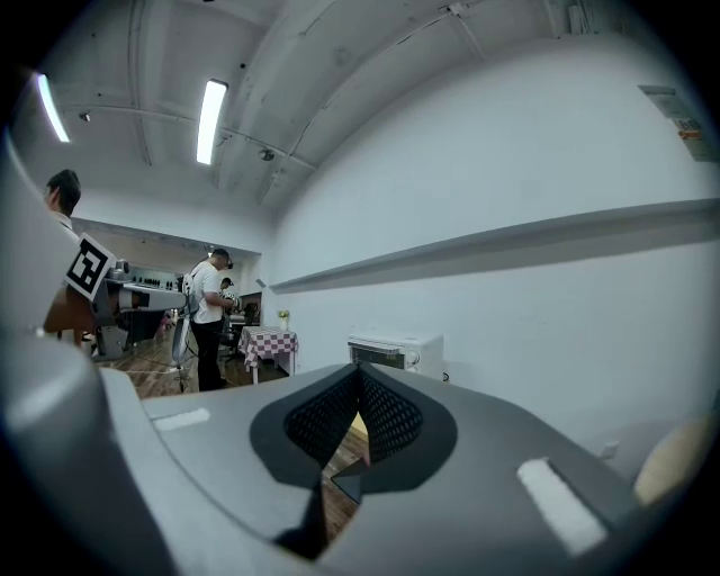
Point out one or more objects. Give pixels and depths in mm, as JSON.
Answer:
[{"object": "toaster oven", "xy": [393, 350], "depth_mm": 669}]

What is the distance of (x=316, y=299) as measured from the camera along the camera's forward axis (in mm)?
1939

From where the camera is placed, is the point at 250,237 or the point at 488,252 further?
the point at 250,237

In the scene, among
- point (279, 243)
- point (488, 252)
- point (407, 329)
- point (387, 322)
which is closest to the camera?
point (488, 252)

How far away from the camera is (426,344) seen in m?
0.636

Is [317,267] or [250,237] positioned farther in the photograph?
[250,237]

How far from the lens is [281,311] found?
249.4cm

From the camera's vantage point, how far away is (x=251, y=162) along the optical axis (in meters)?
2.082

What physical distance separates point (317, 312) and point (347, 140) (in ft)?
6.773

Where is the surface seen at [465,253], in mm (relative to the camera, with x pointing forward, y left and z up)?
(858, -586, 161)

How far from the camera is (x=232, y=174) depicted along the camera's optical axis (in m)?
2.250

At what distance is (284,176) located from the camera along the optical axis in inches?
92.31

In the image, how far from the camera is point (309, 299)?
206.2 centimetres

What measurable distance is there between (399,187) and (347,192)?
62.6 centimetres

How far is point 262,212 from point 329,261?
2.754m

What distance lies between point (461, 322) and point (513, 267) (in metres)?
0.390

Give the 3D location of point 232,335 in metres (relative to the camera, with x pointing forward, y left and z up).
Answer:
(2.876, 2.574, -1.076)

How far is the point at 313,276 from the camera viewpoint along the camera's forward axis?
188.3 centimetres
